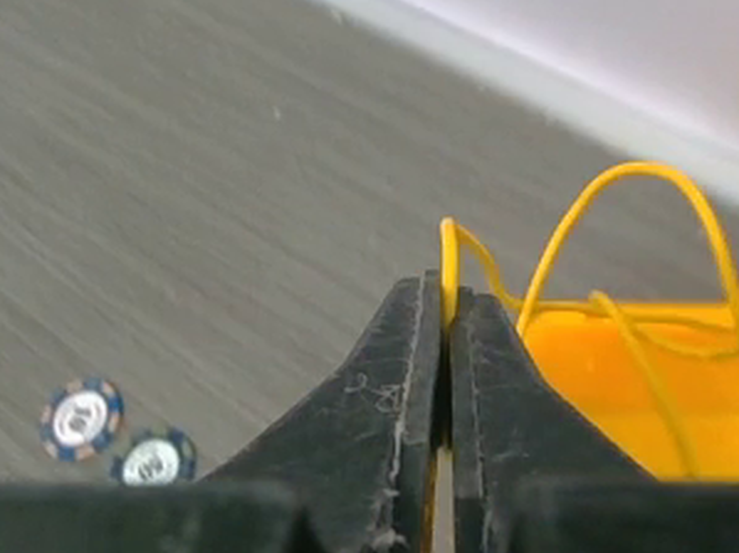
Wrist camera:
- depth of the spot at 700,425
Answer in cm.
- 44.3cm.
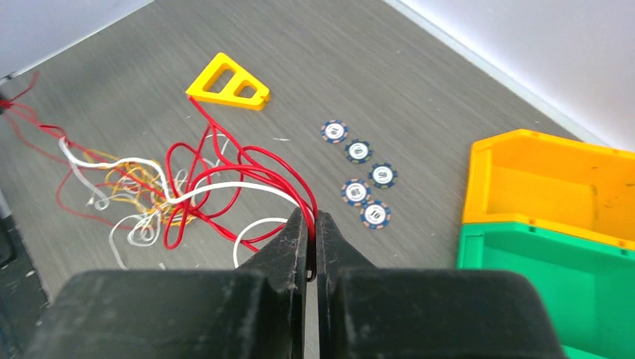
- depth of the spot at 578,23
Answer in cm.
- 41.2cm.
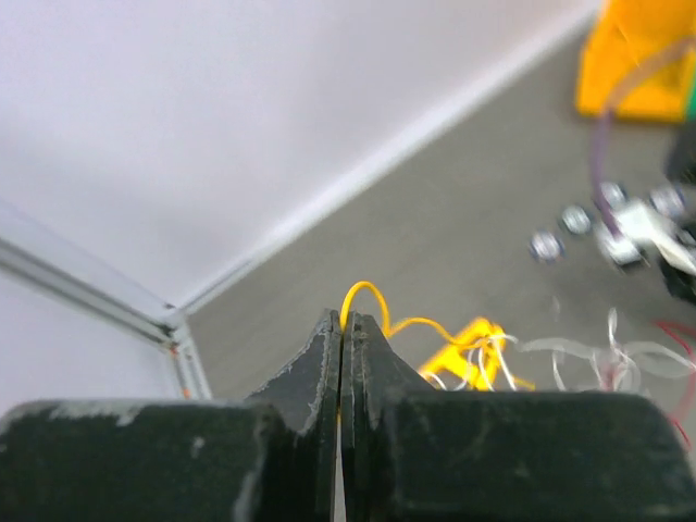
- depth of the spot at 654,146
Answer in cm.
- 57.7cm.
